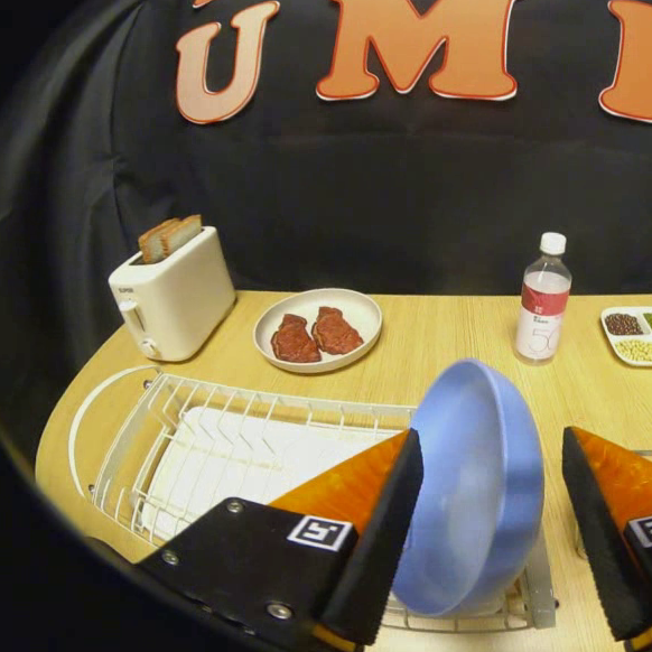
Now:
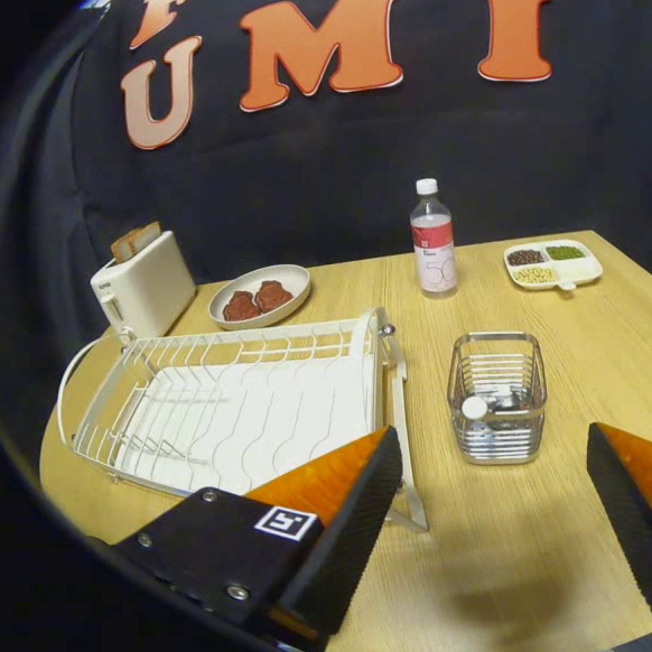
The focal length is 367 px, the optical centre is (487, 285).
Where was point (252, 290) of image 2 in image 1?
[307, 317]
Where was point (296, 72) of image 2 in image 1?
[390, 62]
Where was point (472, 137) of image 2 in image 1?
[580, 174]
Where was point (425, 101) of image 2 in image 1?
[535, 124]
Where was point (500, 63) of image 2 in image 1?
[623, 95]
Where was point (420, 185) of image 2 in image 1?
[545, 240]
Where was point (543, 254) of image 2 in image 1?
[642, 323]
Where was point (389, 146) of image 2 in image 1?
[487, 169]
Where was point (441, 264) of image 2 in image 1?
[550, 333]
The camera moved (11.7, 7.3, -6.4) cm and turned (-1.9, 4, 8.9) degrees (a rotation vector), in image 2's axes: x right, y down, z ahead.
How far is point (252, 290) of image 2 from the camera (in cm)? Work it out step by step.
Same point in image 1: (307, 317)
Lens distortion: too large to triangulate
Depth: about 58.0 cm
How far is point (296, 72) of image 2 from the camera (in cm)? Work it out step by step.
Same point in image 1: (390, 62)
Lens distortion: too large to triangulate
Depth: about 53.4 cm
